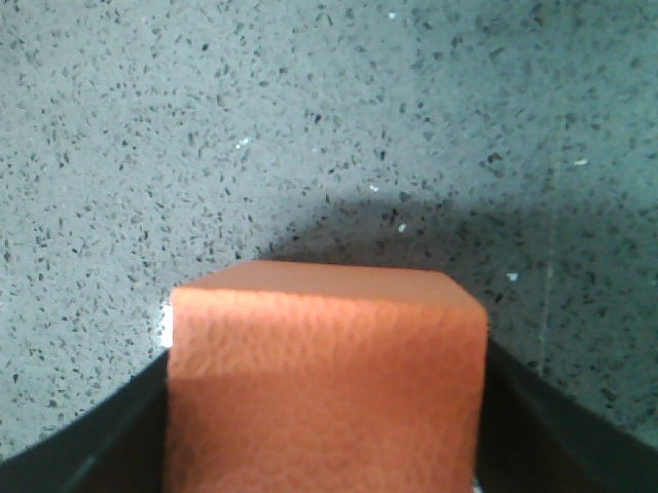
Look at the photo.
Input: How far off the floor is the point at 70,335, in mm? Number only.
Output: 0
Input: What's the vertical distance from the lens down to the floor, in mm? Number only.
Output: 156
